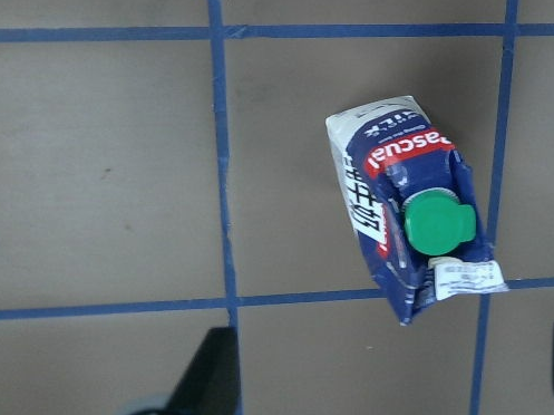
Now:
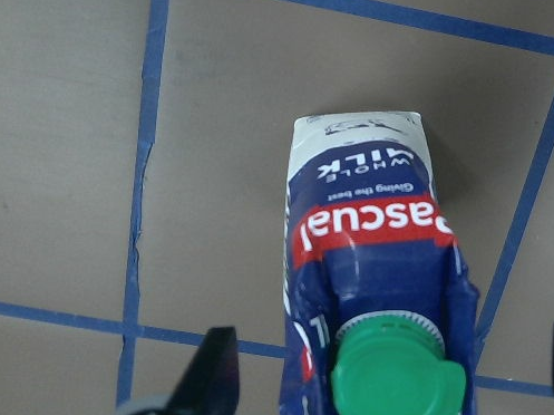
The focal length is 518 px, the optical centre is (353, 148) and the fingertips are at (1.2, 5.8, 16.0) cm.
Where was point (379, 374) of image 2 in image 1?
[429, 218]
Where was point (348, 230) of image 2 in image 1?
[395, 154]
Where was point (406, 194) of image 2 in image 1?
[421, 130]
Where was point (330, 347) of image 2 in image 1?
[400, 213]
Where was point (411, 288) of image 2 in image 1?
[436, 175]
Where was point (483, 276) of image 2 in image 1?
[482, 202]
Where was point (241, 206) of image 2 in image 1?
[298, 189]
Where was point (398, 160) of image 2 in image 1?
[411, 115]
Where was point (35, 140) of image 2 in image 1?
[142, 173]
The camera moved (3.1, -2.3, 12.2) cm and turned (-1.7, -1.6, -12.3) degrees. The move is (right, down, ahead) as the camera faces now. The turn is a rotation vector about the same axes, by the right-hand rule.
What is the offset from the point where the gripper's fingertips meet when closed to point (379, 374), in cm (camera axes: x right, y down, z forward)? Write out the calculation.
In image 1: (429, 218)
Lens distortion: small
Without the rotation = (429, 218) rotated by (1.7, 1.6, 12.3) degrees = (428, 219)
Disparity in y = 219 - 374 = -155 px
Pixels from centre = 219 - 148 = 71 px
Depth = (focal length × move down - pixels from centre × move ahead) / disparity = (518 × (-2.3) - 71 × 12.2) / (-155) = (-1191.4 - 866.2) / (-155) = -2057.6 / (-155) = 13.3 cm
Right of the camera = (x - centre x) × depth / focal length = (379 - 353) × 13.3 / 518 = 0.7 cm
Down from the camera = (y - centre y) × depth / focal length = (374 - 148) × 13.3 / 518 = 5.8 cm
Offset = (right, down, depth) - fingertips = (0.7, 5.8, 13.3) - (1.2, 5.8, 16.0) = (-0.5, 0.0, -2.7) cm
Would the fingertips close on that exact spot? maybe
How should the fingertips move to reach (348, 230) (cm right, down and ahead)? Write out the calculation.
In image 1: (395, 154)
Lens distortion: small
Without the rotation = (395, 154) rotated by (1.7, 1.6, 12.3) degrees = (409, 149)
Disparity in y = 149 - 230 = -81 px
Pixels from centre = 149 - 148 = 1 px
Depth = (focal length × move down - pixels from centre × move ahead) / disparity = (518 × (-2.3) - 1 × 12.2) / (-81) = (-1191.4 - 12.2) / (-81) = -1203.6 / (-81) = 14.9 cm
Right of the camera = (x - centre x) × depth / focal length = (348 - 353) × 14.9 / 518 = -0.1 cm
Down from the camera = (y - centre y) × depth / focal length = (230 - 148) × 14.9 / 518 = 2.4 cm
Offset = (right, down, depth) - fingertips = (-0.1, 2.4, 14.9) - (1.2, 5.8, 16.0) = (-1.3, -3.4, -1.1) cm
Would the fingertips close on that exact spot? no
